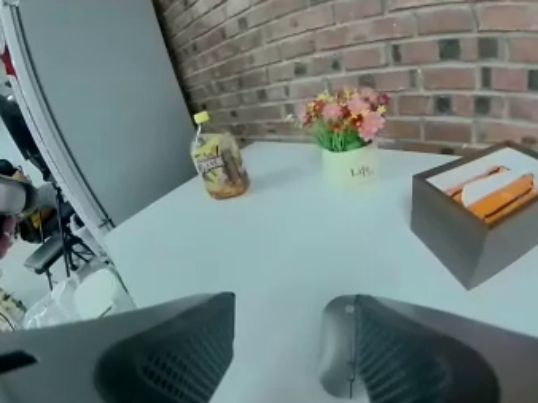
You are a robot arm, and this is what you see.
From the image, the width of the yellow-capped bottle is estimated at 10.3 cm.
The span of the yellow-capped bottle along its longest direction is 19.7 cm.
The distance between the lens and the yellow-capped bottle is 49.5 cm.
